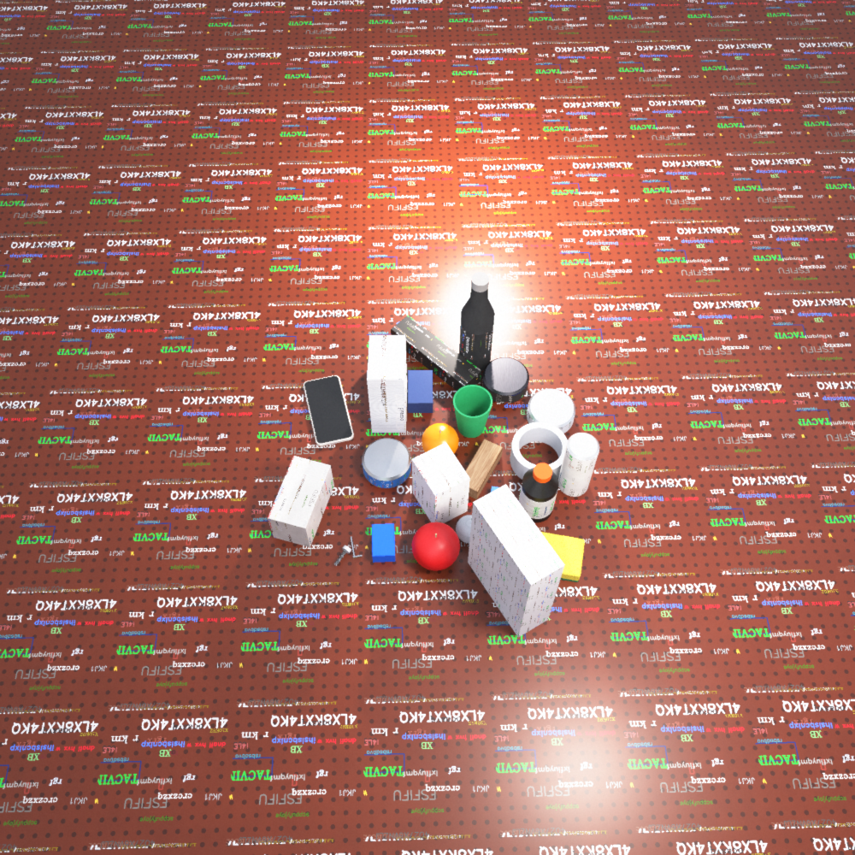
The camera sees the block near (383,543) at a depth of 1.6 meters.
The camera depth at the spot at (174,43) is 2.3 meters.
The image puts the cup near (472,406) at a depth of 1.7 meters.
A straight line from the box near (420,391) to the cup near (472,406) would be 0.1 meters long.
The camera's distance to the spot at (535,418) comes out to 1.7 meters.
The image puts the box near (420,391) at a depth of 1.7 meters.
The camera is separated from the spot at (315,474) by 1.6 meters.
